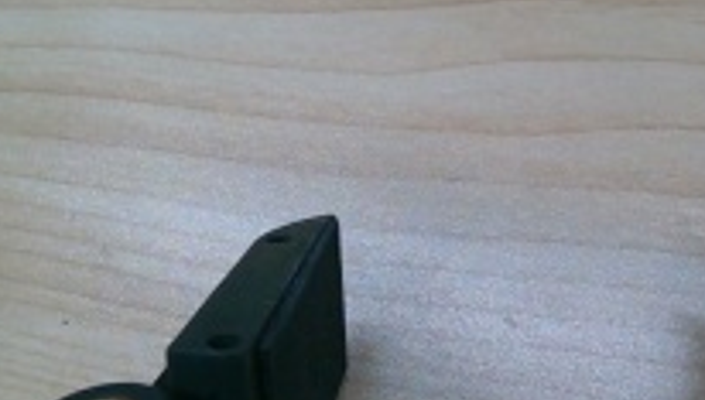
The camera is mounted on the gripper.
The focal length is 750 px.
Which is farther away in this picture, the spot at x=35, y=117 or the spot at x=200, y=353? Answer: spot at x=35, y=117
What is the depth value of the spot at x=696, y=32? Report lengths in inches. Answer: 5.2
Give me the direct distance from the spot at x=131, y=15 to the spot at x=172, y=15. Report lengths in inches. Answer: 0.3
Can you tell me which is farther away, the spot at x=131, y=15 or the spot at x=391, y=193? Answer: spot at x=131, y=15
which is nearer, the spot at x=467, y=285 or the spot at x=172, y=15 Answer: spot at x=467, y=285
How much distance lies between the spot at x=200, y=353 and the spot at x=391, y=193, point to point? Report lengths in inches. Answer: 2.4
